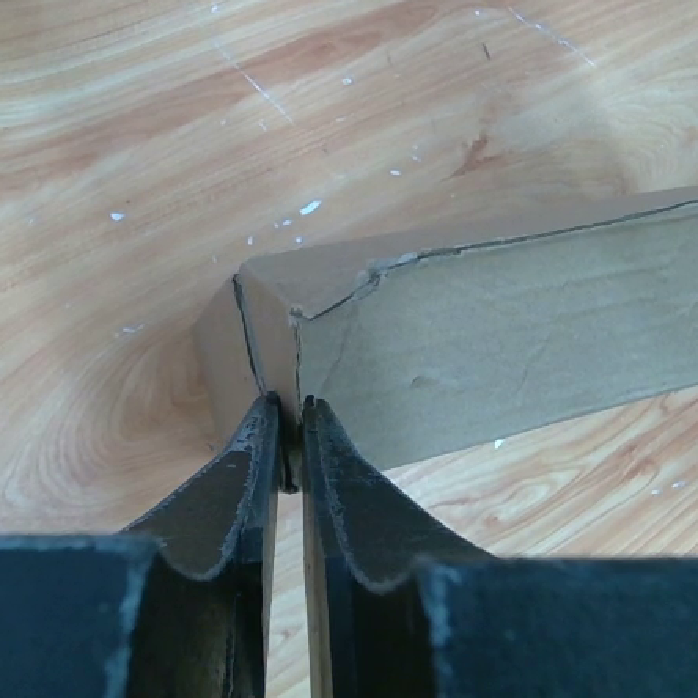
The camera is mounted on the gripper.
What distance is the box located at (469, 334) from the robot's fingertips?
roughly 50 millimeters
